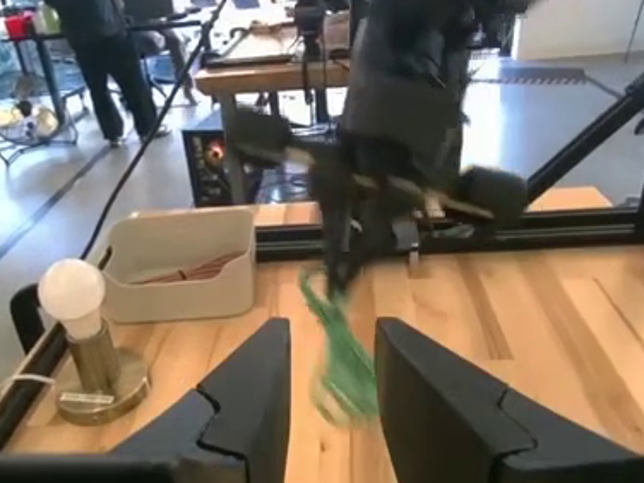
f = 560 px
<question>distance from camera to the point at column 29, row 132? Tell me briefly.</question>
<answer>Depth: 13.4 feet.</answer>
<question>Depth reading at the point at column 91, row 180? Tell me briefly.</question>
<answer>Looks like 11.4 feet.</answer>
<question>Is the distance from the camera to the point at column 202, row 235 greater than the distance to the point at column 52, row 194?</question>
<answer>no</answer>
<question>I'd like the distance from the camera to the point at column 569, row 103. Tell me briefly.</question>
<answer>Around 13.2 feet.</answer>
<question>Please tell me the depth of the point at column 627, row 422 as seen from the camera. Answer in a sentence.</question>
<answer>It's about 1.6 feet away.</answer>
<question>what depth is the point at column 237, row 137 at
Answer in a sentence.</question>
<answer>The point at column 237, row 137 sits about 1.1 feet away.</answer>
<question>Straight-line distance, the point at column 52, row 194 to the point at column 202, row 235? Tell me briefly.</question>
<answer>roughly 10.0 feet</answer>
